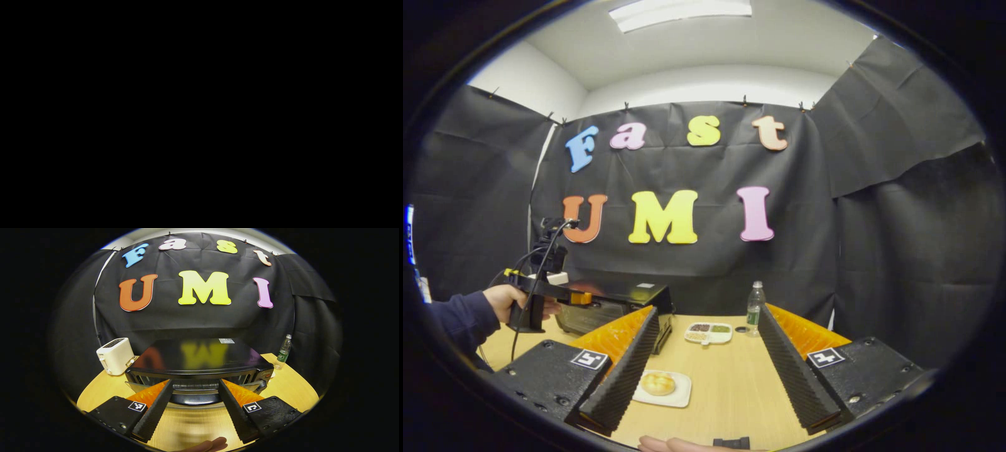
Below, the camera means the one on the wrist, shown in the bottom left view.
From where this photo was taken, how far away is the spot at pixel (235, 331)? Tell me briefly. Estimated at 0.582 meters.
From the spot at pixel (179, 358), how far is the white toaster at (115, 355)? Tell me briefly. roughly 0.345 meters
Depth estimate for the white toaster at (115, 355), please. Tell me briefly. Roughly 0.325 meters.
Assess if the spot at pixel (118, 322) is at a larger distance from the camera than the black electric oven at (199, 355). yes
